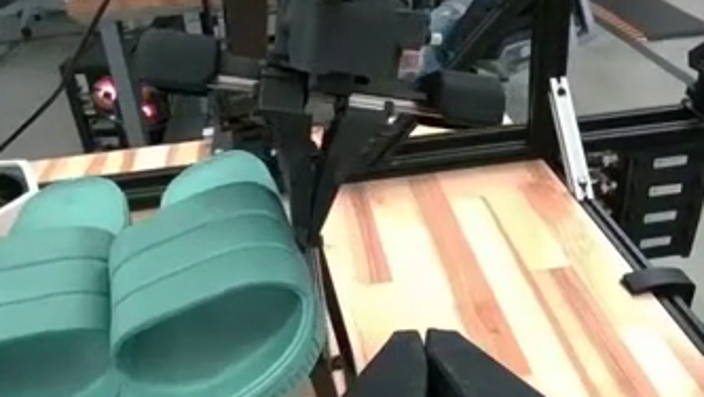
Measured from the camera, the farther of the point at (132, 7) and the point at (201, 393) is the point at (132, 7).
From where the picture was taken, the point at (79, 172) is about 97.6 cm away.
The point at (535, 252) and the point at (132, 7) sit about 162.5 cm from each other.
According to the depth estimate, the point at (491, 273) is 68.6 cm from the camera.
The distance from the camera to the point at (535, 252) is 71.4 cm.
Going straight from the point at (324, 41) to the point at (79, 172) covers 76.8 cm.
